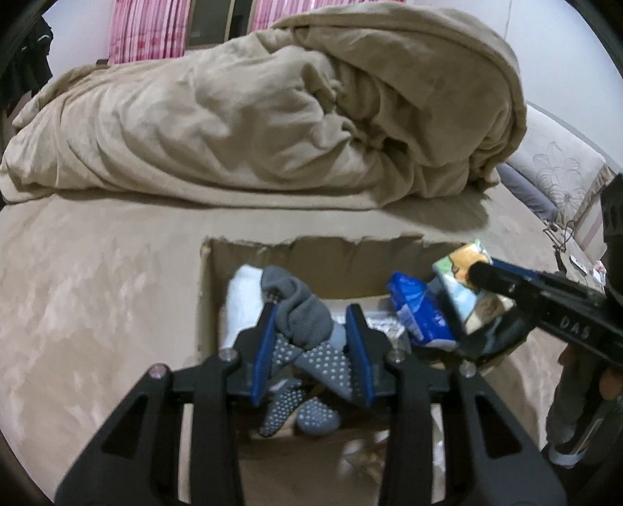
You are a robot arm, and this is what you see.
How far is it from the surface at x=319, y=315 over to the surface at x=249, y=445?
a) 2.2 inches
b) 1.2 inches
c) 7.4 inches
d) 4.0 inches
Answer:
d)
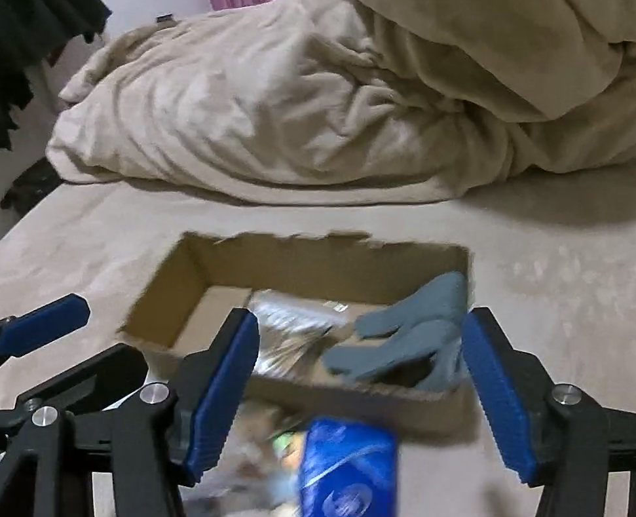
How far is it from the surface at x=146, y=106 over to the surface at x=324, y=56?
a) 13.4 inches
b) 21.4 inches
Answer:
a)
